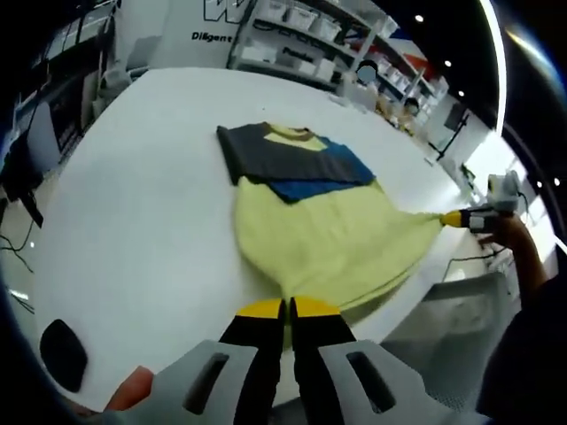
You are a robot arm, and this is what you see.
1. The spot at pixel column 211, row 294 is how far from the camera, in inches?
6.5 in
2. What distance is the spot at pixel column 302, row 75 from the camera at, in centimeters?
187.9 cm
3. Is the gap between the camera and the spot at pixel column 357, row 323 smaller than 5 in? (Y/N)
N
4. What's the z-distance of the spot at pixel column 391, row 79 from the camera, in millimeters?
2129 mm
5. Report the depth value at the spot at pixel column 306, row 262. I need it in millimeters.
219 mm
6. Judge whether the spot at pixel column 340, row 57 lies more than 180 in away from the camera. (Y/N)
N
